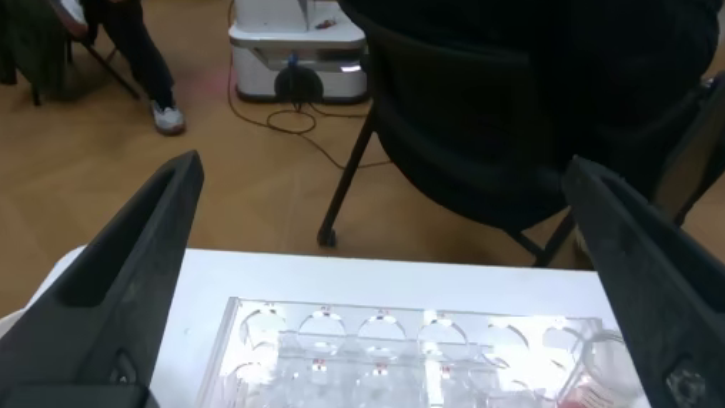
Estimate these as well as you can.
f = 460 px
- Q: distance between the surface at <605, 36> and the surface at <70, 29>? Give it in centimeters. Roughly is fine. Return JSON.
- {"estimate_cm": 154}
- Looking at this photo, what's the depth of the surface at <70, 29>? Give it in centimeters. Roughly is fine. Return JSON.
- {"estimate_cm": 141}
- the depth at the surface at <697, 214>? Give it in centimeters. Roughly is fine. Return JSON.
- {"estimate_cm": 149}
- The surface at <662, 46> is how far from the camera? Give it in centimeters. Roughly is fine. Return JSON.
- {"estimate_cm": 58}
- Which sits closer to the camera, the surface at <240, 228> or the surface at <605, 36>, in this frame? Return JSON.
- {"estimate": "surface at <605, 36>"}
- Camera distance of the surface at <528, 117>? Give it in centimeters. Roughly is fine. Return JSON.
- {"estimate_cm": 66}
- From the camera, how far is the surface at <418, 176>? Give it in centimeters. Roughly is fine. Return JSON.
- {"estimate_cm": 97}
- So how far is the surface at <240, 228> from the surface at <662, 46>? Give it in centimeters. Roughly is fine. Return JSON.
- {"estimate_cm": 115}
